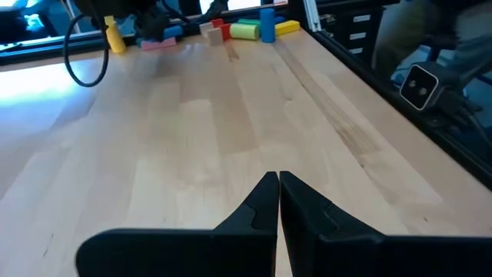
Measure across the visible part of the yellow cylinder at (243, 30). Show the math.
Real size ≈ 6.6 cm
Endpoints: (229, 30), (259, 32)
Apparent size = sqrt((259 - 229)^2 + (32 - 30)^2) = 30 px
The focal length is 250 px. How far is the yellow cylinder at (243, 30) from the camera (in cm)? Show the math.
Distance from the camera = focal length * real size / apparent size = 250 * 6.6 / 30 = 55.0 cm
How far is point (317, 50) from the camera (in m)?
0.464
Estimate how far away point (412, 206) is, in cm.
21.2
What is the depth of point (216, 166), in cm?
26.6
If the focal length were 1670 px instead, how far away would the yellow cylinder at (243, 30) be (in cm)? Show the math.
Distance from the camera = focal length * real size / apparent size = 1670 * 6.6 / 30 = 367.4 cm
